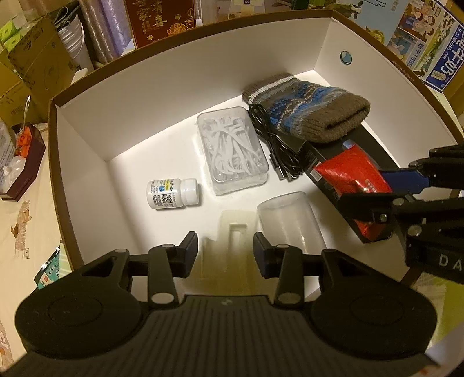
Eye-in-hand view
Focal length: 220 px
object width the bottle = 1.1 in
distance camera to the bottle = 7.6 in
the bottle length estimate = 1.9 in
